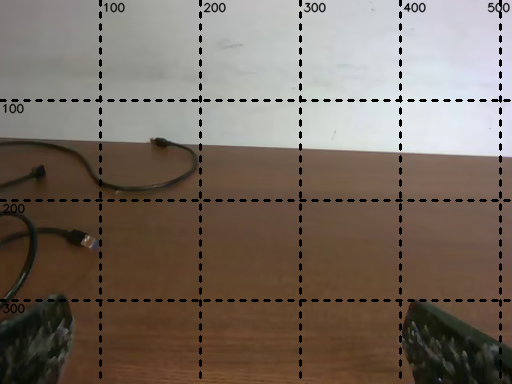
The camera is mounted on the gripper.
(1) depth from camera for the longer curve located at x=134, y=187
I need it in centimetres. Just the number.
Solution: 48.1
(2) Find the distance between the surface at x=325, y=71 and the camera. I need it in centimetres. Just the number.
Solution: 56.3
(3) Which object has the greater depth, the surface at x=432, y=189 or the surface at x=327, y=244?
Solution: surface at x=432, y=189
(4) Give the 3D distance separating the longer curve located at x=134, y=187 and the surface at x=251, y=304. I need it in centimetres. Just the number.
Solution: 25.9
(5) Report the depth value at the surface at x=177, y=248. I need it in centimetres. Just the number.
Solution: 37.9
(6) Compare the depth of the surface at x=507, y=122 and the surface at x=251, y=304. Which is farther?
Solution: surface at x=507, y=122
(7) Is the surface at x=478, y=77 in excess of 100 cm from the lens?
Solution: no
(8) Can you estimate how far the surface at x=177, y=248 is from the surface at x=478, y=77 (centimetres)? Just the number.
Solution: 54.4
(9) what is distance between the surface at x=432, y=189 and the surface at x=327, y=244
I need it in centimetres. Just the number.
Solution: 22.6
